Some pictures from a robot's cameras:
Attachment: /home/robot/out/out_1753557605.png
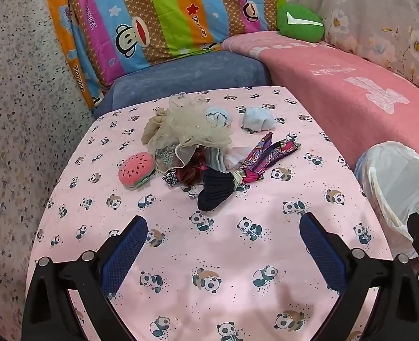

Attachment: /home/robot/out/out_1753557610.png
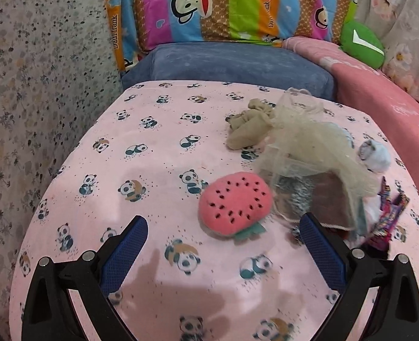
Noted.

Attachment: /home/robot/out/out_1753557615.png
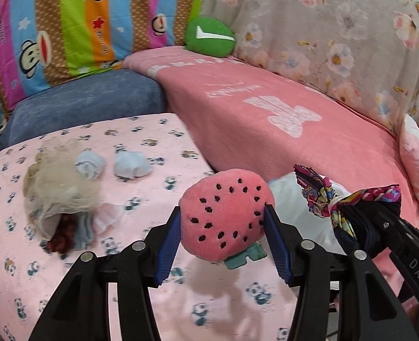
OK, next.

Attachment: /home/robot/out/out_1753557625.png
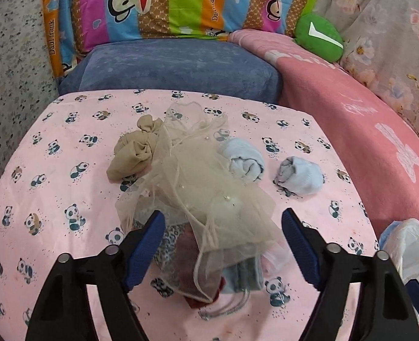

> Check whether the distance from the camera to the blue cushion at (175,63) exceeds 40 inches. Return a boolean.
false
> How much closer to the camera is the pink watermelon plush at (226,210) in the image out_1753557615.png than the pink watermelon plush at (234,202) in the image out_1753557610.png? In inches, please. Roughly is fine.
2
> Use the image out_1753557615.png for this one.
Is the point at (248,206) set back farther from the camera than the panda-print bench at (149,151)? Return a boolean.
false
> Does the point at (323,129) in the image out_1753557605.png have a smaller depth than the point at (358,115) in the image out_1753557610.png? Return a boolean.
false
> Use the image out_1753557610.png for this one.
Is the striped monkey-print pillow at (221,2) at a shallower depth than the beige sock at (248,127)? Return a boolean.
false
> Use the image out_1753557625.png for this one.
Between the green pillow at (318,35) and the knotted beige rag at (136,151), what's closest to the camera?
knotted beige rag
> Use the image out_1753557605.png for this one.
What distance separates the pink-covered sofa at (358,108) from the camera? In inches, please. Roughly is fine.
15
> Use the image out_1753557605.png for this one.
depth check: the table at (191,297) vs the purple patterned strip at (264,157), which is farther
purple patterned strip
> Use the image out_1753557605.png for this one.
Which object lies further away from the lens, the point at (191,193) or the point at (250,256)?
point at (191,193)
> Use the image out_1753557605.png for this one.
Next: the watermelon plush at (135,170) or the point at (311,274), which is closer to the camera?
point at (311,274)
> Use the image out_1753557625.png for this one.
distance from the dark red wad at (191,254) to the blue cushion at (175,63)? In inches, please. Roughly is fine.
21
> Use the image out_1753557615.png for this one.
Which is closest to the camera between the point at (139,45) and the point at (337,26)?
point at (337,26)
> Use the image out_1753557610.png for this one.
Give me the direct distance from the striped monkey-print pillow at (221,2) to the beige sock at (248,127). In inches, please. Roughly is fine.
30
